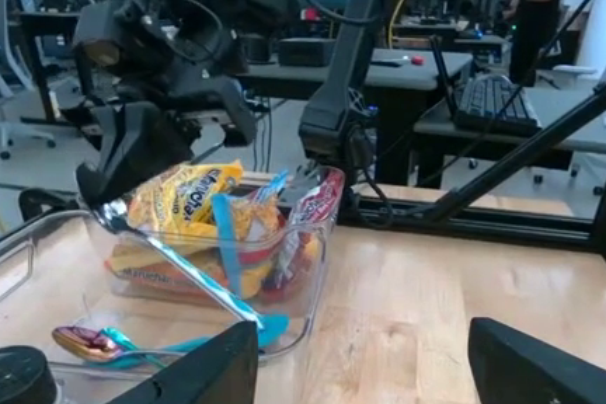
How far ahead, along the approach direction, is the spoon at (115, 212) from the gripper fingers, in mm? 261 millimetres from the fingertips.
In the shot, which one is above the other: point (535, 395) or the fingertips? In the shot, the fingertips are above point (535, 395).
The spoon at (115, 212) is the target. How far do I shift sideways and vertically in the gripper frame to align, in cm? Move the gripper 17.5 centimetres left and 3.8 centimetres down.
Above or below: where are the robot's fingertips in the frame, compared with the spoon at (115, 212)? In the frame, the robot's fingertips are below the spoon at (115, 212).
